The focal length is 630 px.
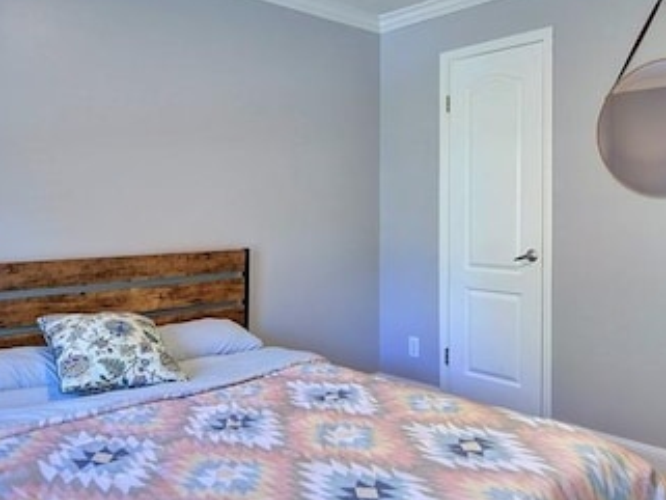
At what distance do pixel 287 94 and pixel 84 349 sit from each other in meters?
1.84

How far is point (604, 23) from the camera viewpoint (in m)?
2.88

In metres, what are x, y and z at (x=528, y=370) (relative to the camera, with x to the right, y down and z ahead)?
(1.05, 0.64, 3.36)

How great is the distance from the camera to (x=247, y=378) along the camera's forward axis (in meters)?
2.49

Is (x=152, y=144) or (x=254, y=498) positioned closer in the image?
(x=254, y=498)

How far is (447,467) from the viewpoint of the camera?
1645 mm

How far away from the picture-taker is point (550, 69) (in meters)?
3.12

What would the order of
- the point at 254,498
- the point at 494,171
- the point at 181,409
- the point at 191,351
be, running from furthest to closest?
the point at 494,171 > the point at 191,351 > the point at 181,409 > the point at 254,498

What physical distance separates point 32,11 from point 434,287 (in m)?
2.53

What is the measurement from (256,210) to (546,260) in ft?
5.18

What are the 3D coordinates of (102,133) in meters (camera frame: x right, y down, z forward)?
(-1.04, -0.53, 2.90)

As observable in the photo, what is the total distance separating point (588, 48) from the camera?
9.71 ft

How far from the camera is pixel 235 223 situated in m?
3.39

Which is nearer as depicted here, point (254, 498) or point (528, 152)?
point (254, 498)

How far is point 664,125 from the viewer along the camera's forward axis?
2706mm

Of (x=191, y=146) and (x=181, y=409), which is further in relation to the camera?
(x=191, y=146)

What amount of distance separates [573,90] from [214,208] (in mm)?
1932

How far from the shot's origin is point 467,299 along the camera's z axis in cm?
364

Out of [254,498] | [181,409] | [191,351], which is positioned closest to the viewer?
[254,498]

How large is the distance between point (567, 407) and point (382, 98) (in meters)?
2.16

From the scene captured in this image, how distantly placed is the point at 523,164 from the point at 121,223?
81.0 inches

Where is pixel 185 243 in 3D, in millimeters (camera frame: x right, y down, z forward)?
(-726, -40, 3199)

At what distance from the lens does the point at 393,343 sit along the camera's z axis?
160 inches
